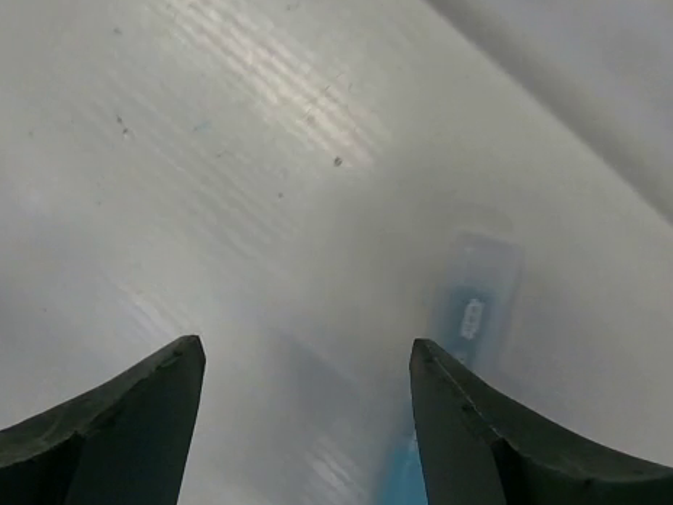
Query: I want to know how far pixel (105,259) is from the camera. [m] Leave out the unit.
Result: 0.206
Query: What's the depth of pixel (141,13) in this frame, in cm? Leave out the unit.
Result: 19.6
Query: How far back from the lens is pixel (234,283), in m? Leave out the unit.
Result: 0.204
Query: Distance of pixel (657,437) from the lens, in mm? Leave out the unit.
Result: 197
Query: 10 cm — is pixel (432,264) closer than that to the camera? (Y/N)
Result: N
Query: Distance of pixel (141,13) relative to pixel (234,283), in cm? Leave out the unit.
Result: 9.8
